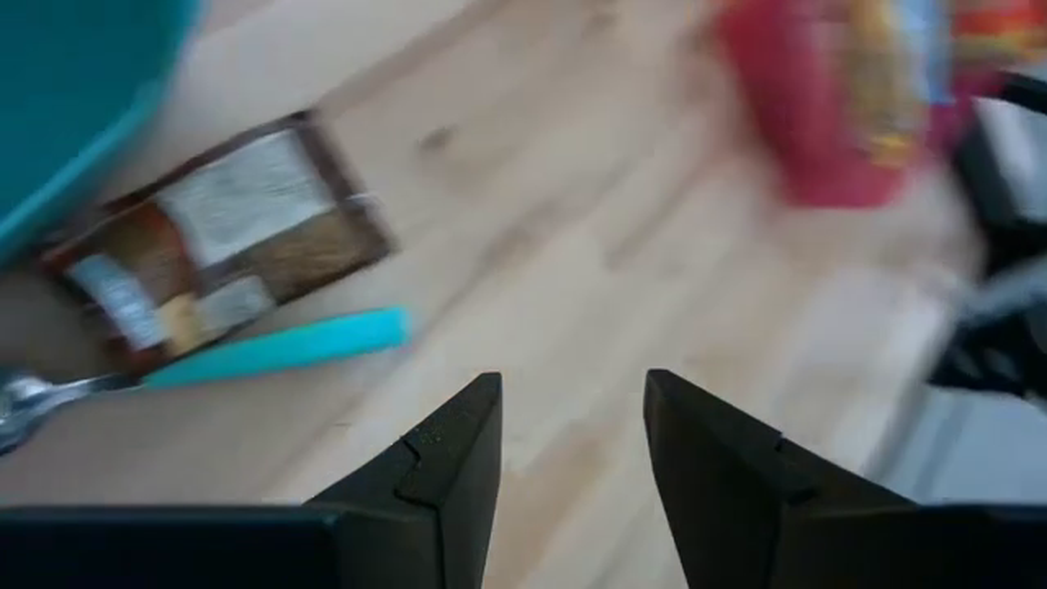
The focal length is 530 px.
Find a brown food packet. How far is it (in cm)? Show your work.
Position in the image: (249, 228)
Edge pixels: (84, 309), (349, 177)
Size in pixels = sqrt((349 - 84)^2 + (309 - 177)^2) = 296 px
Real size ≈ 11.7 cm
Depth = focal length * real size / size in pixels = 530 * 11.7 / 296 = 20.9 cm
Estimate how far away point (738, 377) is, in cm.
39.2
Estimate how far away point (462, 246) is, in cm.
28.6
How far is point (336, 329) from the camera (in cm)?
24.1
